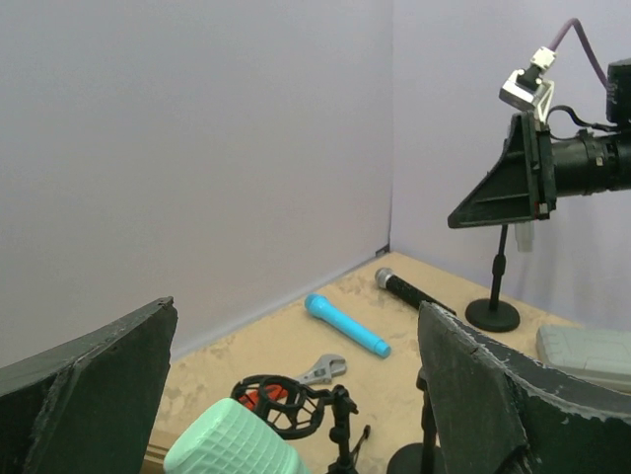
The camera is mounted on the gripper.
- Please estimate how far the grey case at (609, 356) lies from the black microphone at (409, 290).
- Somewhere around 39.7 cm.
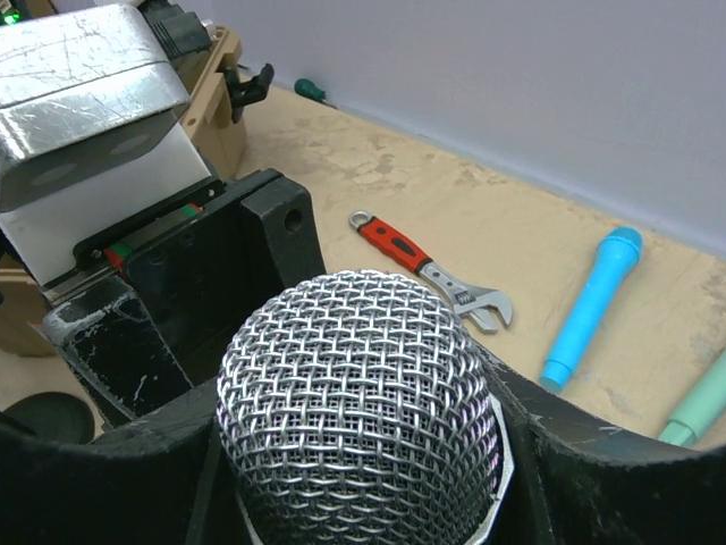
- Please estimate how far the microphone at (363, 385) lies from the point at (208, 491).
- Somewhere around 2.7 cm.
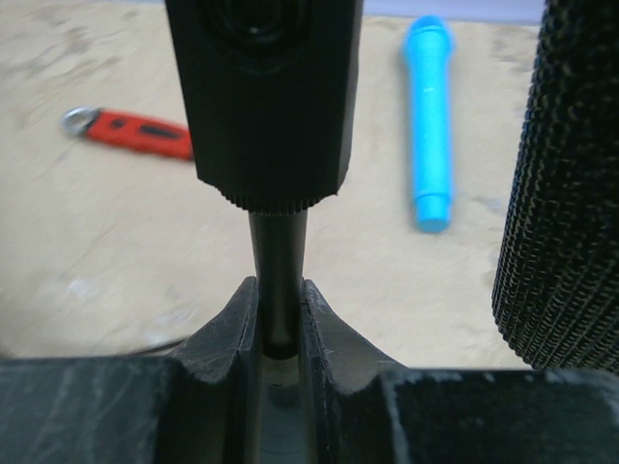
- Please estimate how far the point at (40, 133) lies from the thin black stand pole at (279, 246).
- Somewhere around 37.6 cm.
